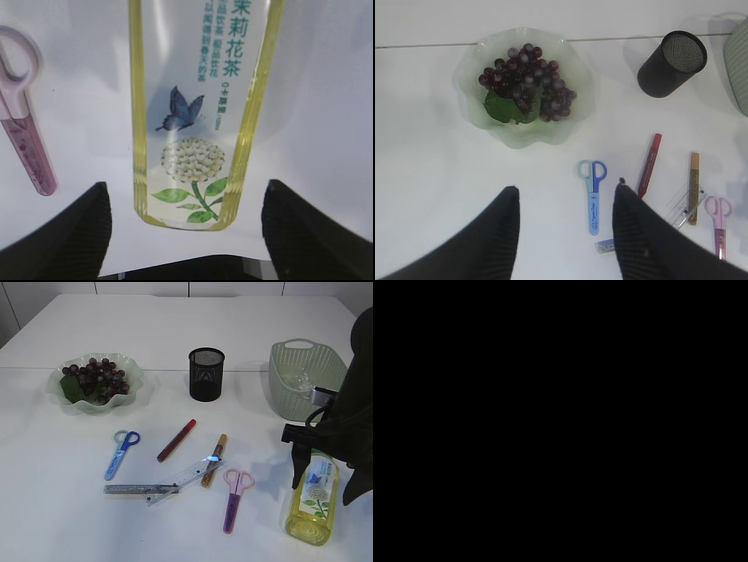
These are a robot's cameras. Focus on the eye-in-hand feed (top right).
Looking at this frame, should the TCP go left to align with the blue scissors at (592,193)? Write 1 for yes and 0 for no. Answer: 0
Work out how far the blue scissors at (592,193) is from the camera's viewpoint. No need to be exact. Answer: Around 19 inches.
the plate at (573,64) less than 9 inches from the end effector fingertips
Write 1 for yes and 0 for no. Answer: 0
